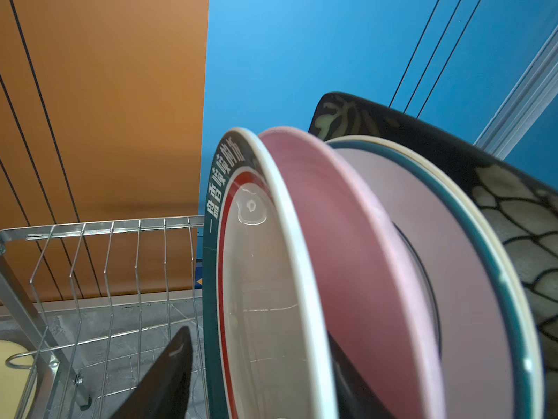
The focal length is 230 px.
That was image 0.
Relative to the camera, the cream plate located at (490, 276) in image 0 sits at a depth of 9.5 cm.
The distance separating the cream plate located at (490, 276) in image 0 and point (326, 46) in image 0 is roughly 34.9 cm.
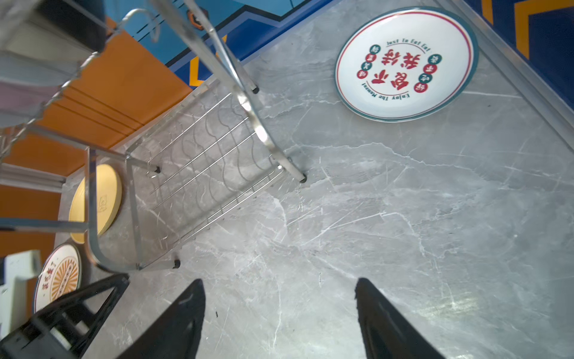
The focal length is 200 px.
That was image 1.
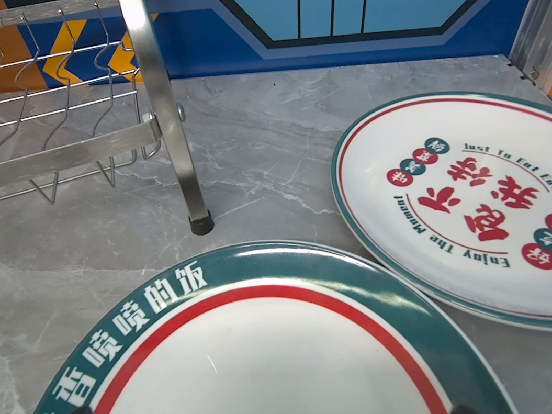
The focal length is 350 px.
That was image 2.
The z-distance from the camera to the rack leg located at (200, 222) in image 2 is 23.7 cm.
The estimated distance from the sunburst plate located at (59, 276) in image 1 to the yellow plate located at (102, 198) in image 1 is 22.4 cm.
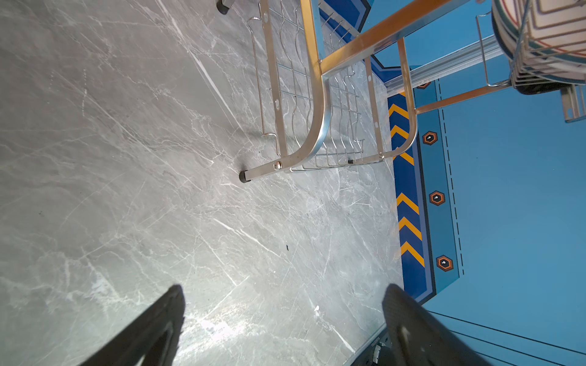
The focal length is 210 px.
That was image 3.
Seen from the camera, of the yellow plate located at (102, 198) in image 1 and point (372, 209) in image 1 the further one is the yellow plate located at (102, 198) in image 1.
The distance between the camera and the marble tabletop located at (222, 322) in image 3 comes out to 24.8 cm.
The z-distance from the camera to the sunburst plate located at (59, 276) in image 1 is 55.0 cm.
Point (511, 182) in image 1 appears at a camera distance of 25.3 cm.
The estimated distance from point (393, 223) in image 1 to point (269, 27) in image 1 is 47.5 cm.
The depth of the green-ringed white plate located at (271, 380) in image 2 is 16.8 cm.
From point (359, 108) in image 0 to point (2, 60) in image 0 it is 39.0 cm.
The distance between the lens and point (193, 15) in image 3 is 26.3 cm.
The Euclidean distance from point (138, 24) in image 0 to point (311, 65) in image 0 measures 23.5 cm.
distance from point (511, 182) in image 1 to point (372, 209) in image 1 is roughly 16.5 cm
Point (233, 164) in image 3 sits 28.1 cm from the camera.
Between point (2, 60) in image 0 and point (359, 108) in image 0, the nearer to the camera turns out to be point (359, 108) in image 0.
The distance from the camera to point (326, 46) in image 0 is 34.5 cm.
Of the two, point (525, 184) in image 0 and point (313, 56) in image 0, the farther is point (313, 56) in image 0.
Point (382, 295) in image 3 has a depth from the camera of 56.3 cm.
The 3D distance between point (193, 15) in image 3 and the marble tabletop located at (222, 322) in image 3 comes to 36.2 cm.
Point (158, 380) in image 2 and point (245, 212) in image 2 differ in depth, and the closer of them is point (158, 380) in image 2.
